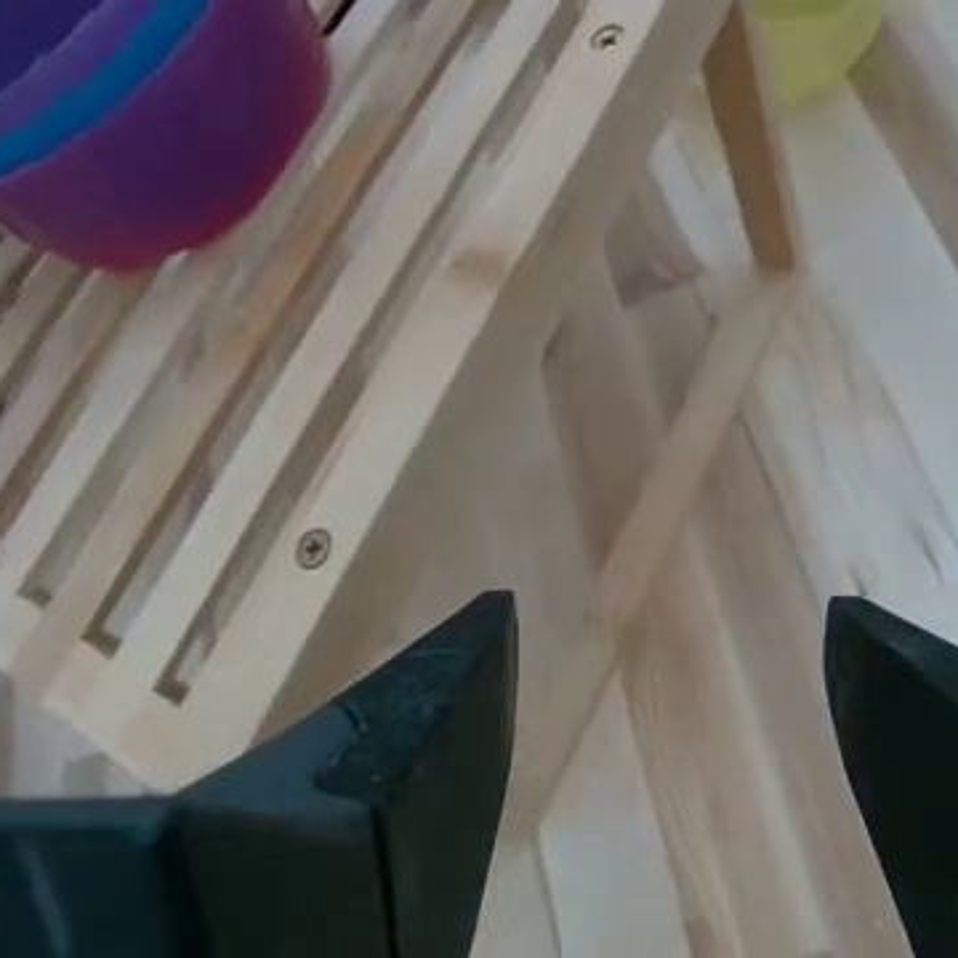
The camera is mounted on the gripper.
The yellow bowl at x=815, y=43 is positioned to the gripper's right.
The approach-axis offset between the TCP and the yellow bowl at x=815, y=43 is 371 mm.
To be aimed dead at the yellow bowl at x=815, y=43, I should move in my camera view up.
